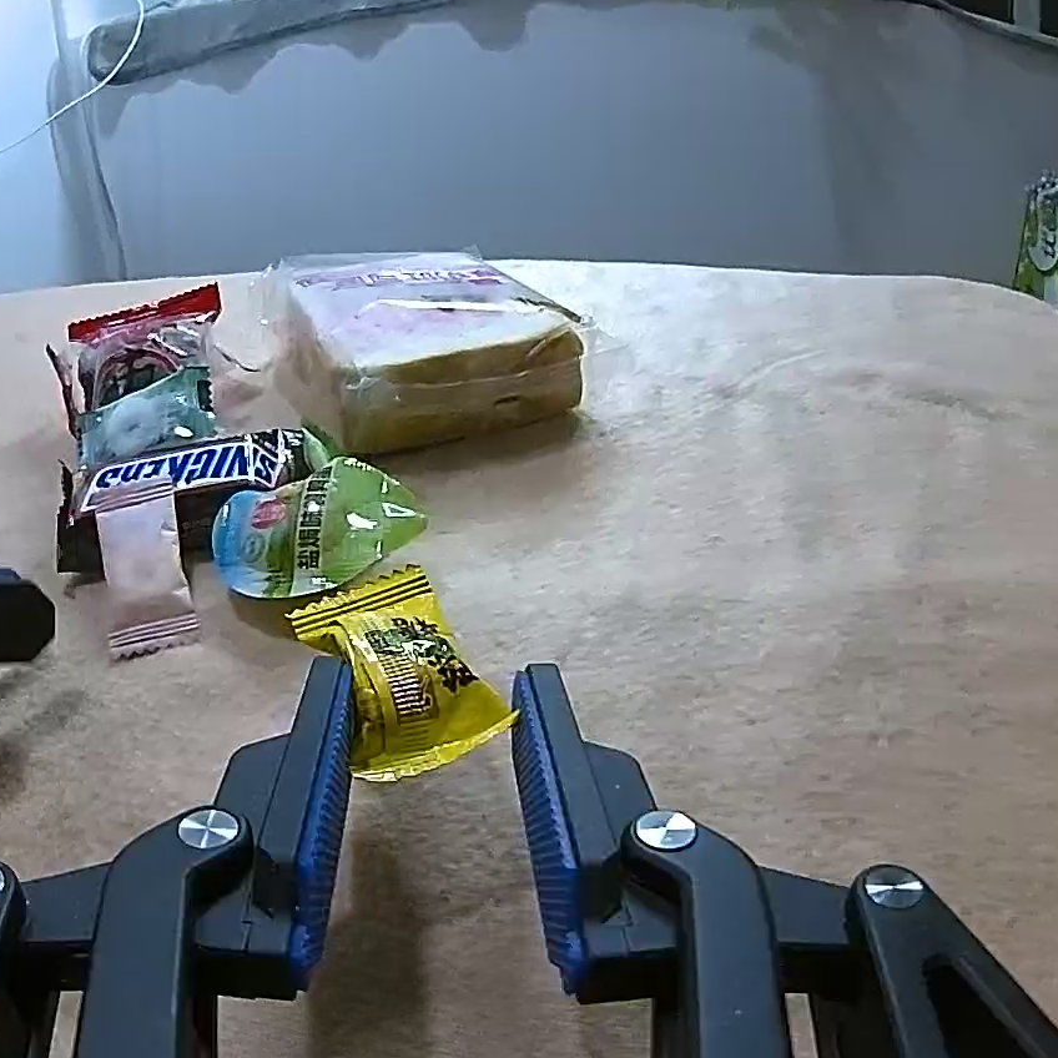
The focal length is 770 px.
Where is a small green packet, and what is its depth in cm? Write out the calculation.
Pixel: (306, 537)
Opposite edges: (218, 565), (412, 495)
Span in the image = √((412 − 218)² + (565 − 495)²) = 206 px
Real span ≈ 4.9 cm
Distance = focal length × real span / span in the image = 770 × 4.9 / 206 = 18.3 cm
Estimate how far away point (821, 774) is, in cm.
12.6
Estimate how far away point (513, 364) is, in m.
0.234
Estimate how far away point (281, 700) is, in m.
0.157
